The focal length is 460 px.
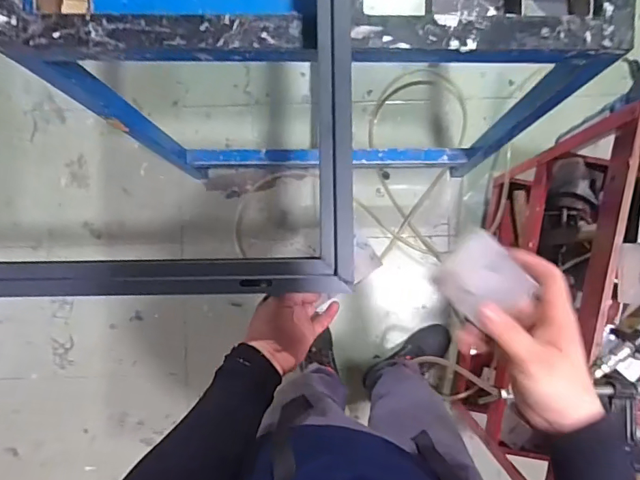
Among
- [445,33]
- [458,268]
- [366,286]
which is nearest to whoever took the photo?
[458,268]

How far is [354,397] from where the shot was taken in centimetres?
136.4

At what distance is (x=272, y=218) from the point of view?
4.932ft

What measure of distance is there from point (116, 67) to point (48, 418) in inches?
42.89

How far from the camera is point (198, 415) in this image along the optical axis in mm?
456

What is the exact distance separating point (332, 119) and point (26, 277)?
1.282 ft

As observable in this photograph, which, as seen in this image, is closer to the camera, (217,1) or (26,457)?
(217,1)

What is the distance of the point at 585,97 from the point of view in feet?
3.840

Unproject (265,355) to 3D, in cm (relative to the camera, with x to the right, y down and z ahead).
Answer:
(-6.0, 13.2, 51.3)

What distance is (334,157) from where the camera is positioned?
1.566 ft

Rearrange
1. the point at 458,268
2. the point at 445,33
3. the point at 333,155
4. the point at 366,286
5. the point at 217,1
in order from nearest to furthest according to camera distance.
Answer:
the point at 458,268, the point at 333,155, the point at 445,33, the point at 217,1, the point at 366,286

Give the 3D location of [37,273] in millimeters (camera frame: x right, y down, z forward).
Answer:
(-323, 41, 542)

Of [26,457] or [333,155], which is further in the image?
[26,457]

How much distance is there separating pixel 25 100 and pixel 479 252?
1543 mm

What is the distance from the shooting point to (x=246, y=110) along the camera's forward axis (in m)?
1.464

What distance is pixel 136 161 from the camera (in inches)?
56.90

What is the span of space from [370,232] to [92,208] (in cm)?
85.5

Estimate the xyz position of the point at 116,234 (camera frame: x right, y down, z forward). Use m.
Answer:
(-0.630, -0.011, 1.471)

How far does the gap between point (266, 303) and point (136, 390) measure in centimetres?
110.5

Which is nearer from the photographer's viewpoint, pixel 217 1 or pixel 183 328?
pixel 217 1

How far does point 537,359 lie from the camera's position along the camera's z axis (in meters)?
0.350

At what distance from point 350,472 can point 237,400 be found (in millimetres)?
144

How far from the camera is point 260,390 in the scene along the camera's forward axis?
0.500 m
